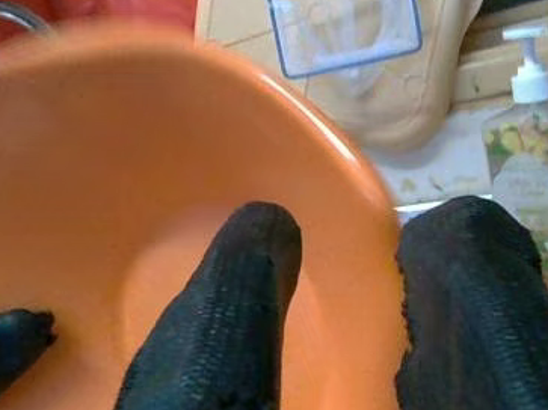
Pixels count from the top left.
Does point (44, 171) appear deeper in the image than point (355, 121)? Answer in JSON. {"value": false}
Tell me the distance from the camera to point (536, 291). Answer in centimeters. Answer in JSON. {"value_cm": 6.8}
Guess how far point (390, 222) is from the lens. Answer in centimeters. Answer in JSON. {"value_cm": 11.9}
